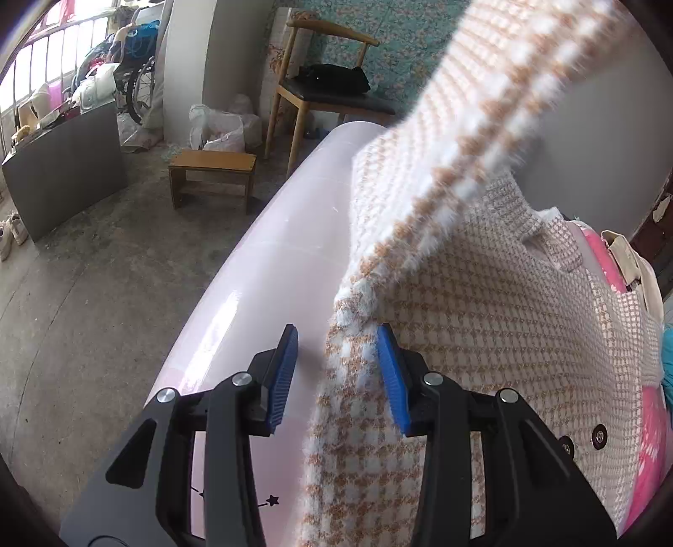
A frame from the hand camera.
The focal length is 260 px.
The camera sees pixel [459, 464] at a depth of 4.3 cm.
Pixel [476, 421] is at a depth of 6.2 cm.
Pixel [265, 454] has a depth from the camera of 8.5 cm.
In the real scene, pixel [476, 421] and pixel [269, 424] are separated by 6.3 cm, point to point.
